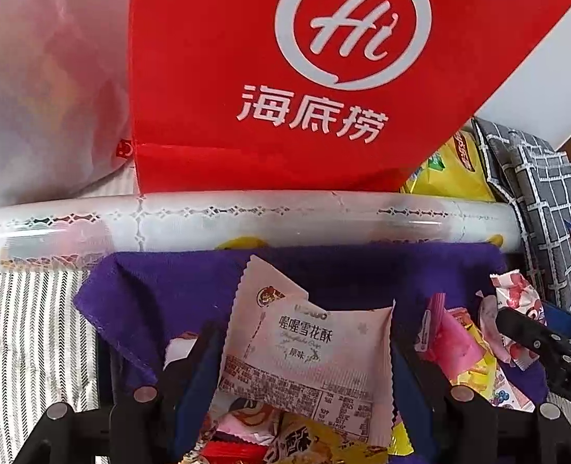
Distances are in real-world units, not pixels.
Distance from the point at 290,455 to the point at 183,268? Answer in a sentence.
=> The vector from the point at 183,268 to the point at 290,455 has a length of 11.4 centimetres.
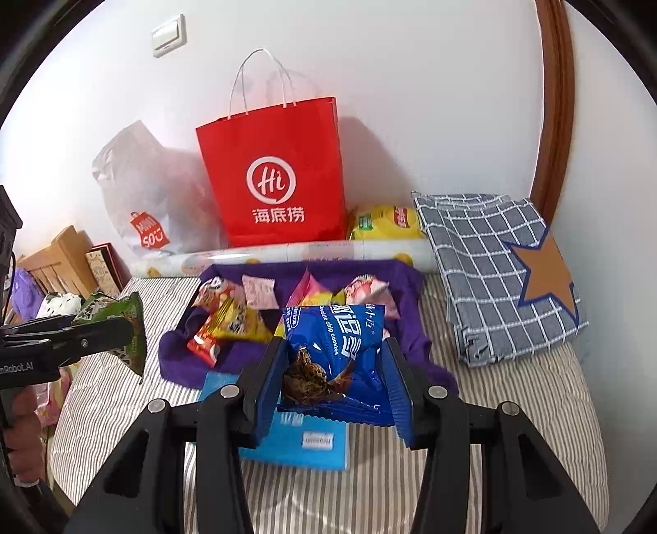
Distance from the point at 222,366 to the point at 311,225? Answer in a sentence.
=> The vector from the point at 311,225 to the point at 222,366 has a length of 26.7 centimetres.
